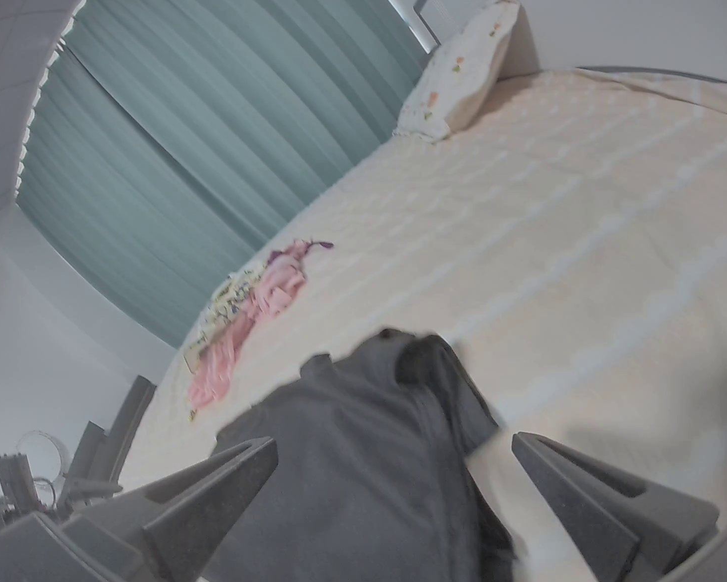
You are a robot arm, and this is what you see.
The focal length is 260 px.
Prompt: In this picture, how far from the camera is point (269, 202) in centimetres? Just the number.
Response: 163.1

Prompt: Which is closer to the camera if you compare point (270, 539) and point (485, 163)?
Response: point (270, 539)

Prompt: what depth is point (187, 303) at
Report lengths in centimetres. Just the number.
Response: 211.0

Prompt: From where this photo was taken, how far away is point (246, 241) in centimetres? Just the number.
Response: 177.2

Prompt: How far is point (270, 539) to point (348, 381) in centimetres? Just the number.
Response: 13.3

